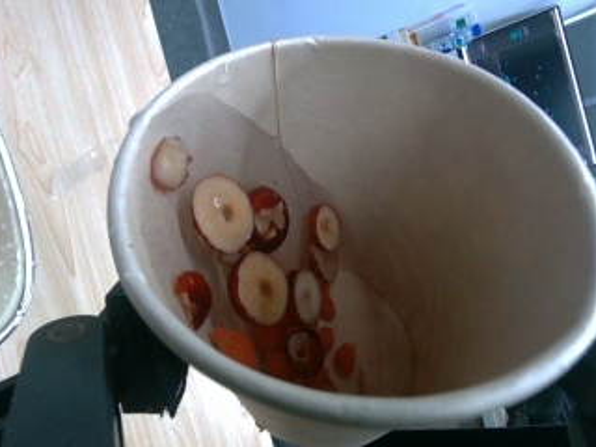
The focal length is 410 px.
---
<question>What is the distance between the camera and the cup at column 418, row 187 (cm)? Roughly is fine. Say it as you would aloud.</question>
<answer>Twelve centimetres</answer>
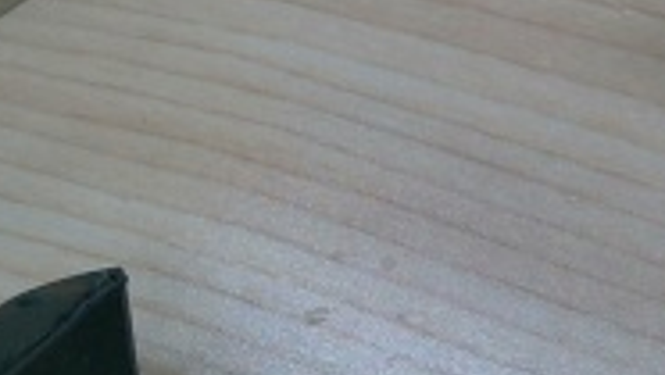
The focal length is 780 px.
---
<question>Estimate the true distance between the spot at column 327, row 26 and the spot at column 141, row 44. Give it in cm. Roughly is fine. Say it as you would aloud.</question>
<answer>Three centimetres</answer>
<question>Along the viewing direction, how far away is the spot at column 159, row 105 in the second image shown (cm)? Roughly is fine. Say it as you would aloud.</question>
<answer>Thirteen centimetres</answer>
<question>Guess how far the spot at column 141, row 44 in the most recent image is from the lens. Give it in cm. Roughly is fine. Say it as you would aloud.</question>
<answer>Thirteen centimetres</answer>
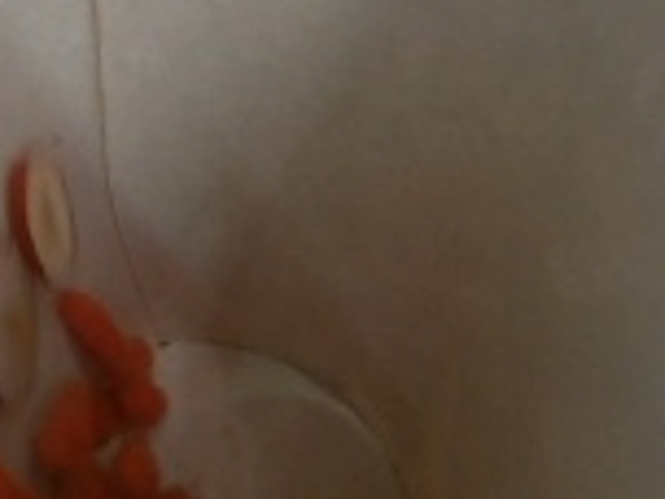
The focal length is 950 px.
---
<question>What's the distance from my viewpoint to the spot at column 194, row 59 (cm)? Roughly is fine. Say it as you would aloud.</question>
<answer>Twelve centimetres</answer>
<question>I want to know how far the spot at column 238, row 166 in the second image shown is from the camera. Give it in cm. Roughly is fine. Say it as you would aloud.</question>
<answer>Twelve centimetres</answer>
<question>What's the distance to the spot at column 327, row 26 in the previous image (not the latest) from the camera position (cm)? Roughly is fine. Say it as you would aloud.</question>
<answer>Thirteen centimetres</answer>
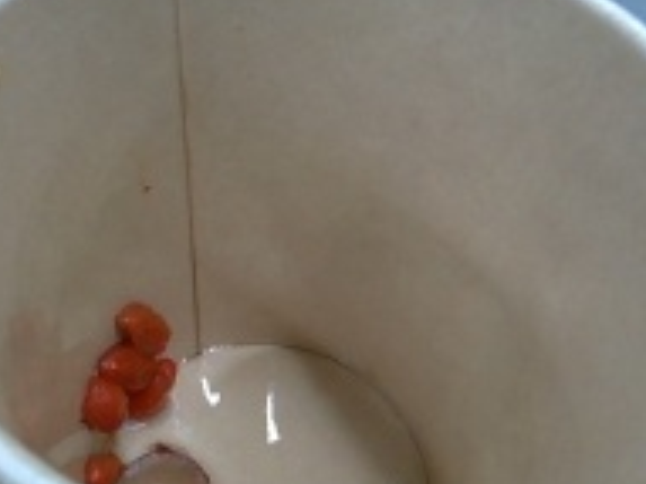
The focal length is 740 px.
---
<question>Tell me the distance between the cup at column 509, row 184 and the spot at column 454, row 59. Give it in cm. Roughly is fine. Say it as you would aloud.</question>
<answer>Two centimetres</answer>
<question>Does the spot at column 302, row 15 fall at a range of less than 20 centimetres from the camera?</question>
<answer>Yes</answer>
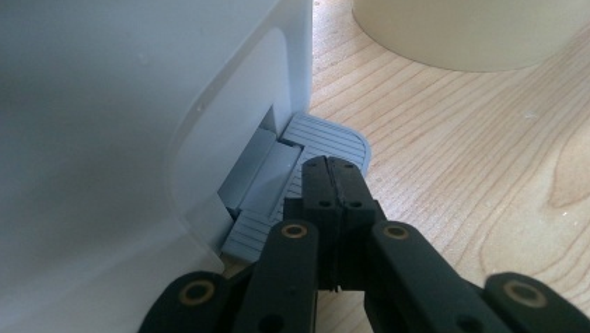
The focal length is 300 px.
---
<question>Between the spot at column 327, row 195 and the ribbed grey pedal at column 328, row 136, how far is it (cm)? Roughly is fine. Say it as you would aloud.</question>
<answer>Six centimetres</answer>
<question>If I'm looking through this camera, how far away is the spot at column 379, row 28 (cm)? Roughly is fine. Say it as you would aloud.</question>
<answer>Eighteen centimetres</answer>
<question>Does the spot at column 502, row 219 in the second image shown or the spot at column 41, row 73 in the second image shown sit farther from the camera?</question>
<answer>The spot at column 41, row 73 in the second image shown</answer>
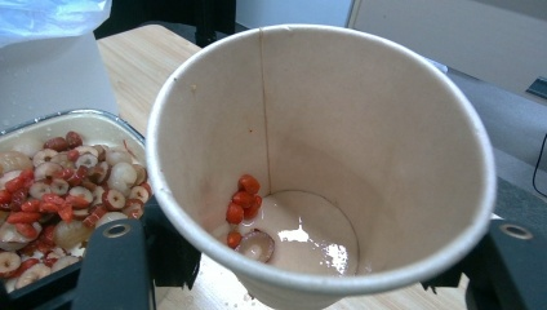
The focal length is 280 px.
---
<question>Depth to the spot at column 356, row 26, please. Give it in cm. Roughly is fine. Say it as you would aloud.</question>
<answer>One hundred forty centimetres</answer>
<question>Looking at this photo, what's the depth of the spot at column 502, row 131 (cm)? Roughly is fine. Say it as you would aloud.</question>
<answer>One hundred forty-eight centimetres</answer>
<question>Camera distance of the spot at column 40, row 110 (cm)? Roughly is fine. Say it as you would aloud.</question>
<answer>Twenty-seven centimetres</answer>
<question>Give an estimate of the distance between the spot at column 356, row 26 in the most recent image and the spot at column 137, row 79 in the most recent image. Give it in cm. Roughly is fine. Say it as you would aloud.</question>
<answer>One hundred twenty-three centimetres</answer>
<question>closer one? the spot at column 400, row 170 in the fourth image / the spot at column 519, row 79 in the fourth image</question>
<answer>The spot at column 519, row 79 in the fourth image</answer>
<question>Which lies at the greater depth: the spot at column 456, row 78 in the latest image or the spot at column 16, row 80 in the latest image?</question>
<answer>The spot at column 456, row 78 in the latest image</answer>
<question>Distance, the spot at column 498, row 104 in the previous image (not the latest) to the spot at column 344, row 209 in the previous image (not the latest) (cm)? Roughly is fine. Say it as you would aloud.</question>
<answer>Twelve centimetres</answer>
